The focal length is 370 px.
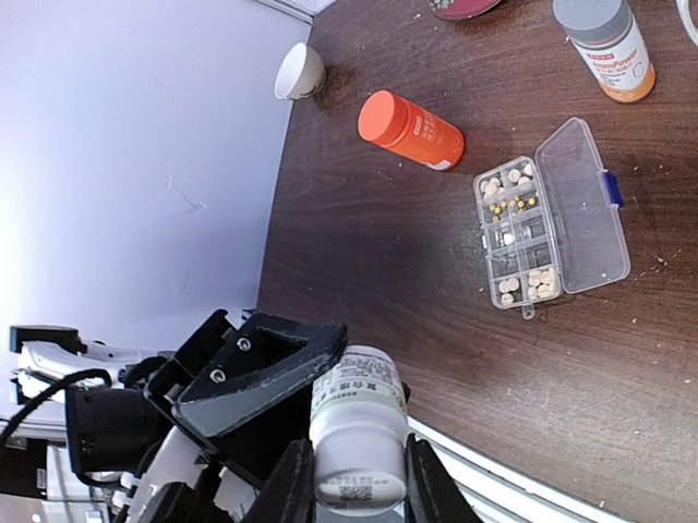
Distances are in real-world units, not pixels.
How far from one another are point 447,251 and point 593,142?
18.7 centimetres

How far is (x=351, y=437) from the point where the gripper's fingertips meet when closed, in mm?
11

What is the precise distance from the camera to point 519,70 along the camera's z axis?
322 mm

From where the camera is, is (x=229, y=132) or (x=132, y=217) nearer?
(x=132, y=217)

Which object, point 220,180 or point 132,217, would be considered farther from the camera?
point 220,180

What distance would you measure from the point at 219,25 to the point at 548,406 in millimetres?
893

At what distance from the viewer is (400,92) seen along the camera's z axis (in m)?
0.47

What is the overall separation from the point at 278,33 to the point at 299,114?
262mm

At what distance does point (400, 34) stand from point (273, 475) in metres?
0.57

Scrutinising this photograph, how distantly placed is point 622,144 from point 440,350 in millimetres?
265

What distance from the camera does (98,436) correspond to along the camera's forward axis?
159 mm

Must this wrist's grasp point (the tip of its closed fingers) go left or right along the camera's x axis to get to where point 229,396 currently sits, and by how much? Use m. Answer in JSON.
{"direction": "left", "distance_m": 0.049}

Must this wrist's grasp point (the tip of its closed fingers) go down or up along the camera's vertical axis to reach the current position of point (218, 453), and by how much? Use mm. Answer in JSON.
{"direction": "down", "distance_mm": 34}

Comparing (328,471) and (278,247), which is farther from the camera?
(278,247)

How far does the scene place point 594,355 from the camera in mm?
244

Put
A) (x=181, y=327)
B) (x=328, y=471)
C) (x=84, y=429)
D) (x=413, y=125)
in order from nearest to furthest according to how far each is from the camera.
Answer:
(x=328, y=471) → (x=84, y=429) → (x=413, y=125) → (x=181, y=327)

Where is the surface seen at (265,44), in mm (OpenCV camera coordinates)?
(-206, -501, 745)

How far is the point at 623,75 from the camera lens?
0.20 meters

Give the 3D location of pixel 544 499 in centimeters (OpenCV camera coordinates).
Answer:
(16.7, 21.1, 24.7)

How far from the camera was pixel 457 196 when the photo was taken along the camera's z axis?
1.239 feet

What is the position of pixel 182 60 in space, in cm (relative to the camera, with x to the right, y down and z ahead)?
(-36.0, -41.8, 64.4)

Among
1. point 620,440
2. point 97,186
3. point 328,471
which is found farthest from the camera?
point 97,186

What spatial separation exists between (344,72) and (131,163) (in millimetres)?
442

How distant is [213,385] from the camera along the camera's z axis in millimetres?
136

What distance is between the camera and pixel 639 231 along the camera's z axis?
226 millimetres

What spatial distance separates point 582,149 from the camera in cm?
25.7

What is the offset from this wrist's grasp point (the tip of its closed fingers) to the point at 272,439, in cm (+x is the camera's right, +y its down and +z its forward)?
(-4.1, 3.2, 6.8)
